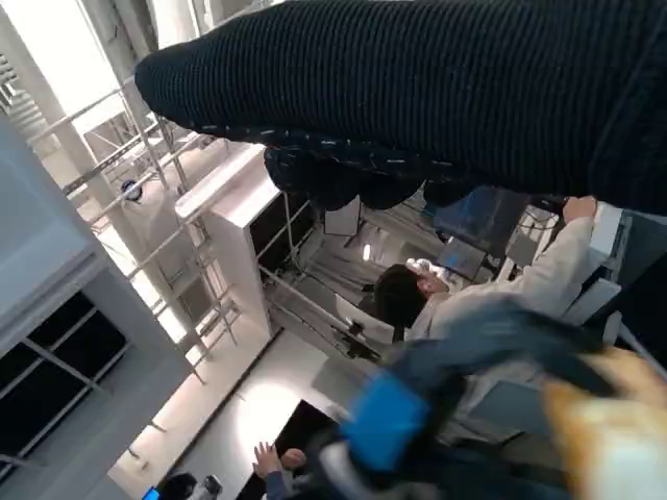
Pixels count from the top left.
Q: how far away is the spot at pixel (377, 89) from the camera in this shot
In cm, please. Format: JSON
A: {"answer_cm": 8.1}
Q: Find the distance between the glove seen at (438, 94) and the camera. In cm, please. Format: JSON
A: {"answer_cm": 7.8}
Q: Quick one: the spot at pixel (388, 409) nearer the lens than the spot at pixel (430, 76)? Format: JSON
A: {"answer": false}
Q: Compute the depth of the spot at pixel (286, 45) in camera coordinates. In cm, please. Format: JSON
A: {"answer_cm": 8.5}
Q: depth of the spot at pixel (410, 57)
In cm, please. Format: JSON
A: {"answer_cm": 7.8}
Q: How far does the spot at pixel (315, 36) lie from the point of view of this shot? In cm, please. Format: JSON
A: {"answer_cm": 8.4}
